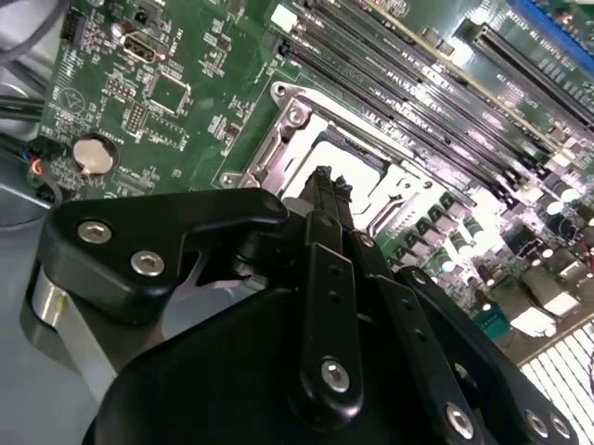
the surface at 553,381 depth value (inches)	8
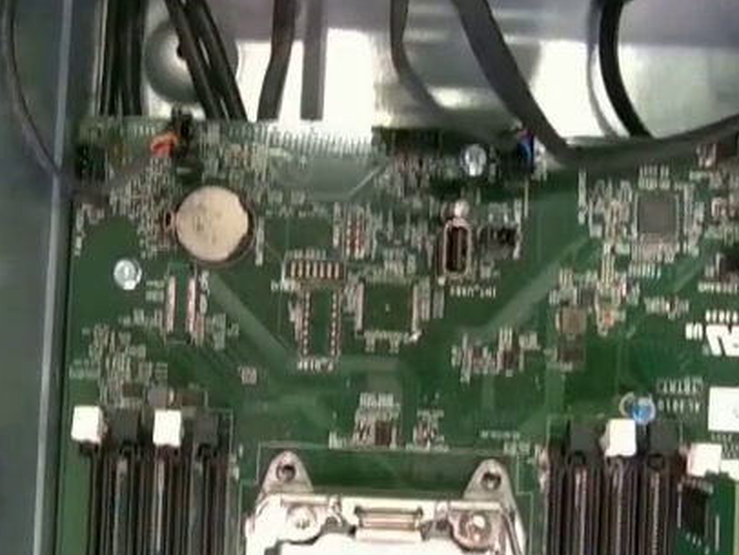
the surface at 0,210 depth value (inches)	6
